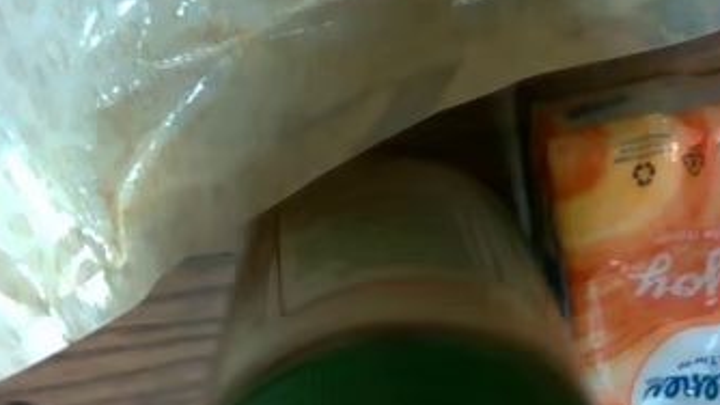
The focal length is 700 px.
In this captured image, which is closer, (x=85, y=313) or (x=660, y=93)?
(x=660, y=93)

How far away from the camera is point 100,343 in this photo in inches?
7.27

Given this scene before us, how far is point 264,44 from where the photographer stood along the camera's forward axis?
0.137m

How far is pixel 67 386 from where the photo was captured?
193 millimetres

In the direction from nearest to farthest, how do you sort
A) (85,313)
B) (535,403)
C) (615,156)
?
(535,403) → (615,156) → (85,313)

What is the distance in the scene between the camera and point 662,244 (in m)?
0.131

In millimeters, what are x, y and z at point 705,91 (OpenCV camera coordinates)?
(65, -21, 130)

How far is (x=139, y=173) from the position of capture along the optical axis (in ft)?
0.501

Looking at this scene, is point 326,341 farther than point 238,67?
No

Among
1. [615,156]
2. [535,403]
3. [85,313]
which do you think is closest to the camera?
[535,403]

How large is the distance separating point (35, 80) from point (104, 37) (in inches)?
0.68

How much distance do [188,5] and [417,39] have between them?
1.78 inches

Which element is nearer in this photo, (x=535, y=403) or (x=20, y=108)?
(x=535, y=403)

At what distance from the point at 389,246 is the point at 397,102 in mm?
34

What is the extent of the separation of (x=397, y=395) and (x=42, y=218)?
103 millimetres

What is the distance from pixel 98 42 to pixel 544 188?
9.3 cm

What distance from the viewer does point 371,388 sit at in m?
0.091

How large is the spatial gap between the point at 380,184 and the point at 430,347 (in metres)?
0.050

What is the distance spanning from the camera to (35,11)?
5.32 inches

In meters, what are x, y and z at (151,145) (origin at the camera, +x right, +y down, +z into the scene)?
(-0.044, -0.012, 0.149)

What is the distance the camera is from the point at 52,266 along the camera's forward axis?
0.160 m

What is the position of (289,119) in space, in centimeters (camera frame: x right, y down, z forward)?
(-1.4, -1.7, 14.2)

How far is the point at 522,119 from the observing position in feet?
0.487
